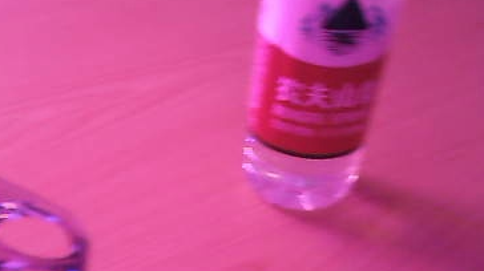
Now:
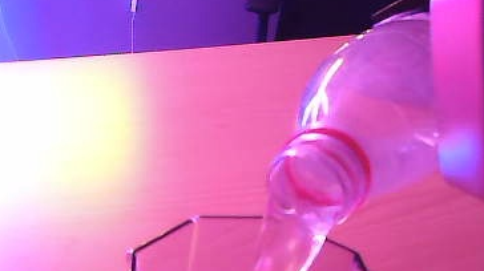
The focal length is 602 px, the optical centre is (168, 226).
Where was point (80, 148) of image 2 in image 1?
out of view
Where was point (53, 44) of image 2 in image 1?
out of view
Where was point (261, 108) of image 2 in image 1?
out of view
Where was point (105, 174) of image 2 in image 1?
out of view
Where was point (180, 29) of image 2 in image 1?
out of view
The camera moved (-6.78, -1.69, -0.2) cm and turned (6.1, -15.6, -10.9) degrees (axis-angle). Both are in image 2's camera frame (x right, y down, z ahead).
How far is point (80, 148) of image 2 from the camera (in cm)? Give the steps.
Match in image 1: out of view, so can't triangulate
Estimated depth ~ 49.9 cm
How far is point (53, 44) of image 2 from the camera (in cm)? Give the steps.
Match in image 1: out of view, so can't triangulate
Estimated depth ~ 178.7 cm
